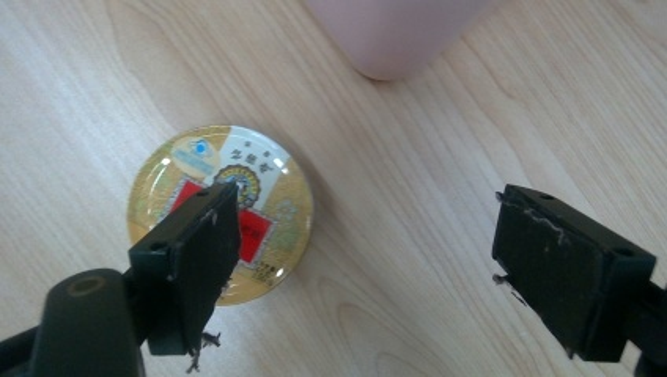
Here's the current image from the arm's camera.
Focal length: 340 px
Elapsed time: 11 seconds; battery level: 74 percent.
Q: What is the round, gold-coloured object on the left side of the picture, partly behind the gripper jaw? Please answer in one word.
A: Tin
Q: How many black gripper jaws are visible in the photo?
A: Two black gripper jaws are visible.
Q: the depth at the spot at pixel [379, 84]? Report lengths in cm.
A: ~16.4 cm.
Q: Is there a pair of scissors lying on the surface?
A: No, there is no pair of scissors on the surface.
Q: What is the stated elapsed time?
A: 11 seconds
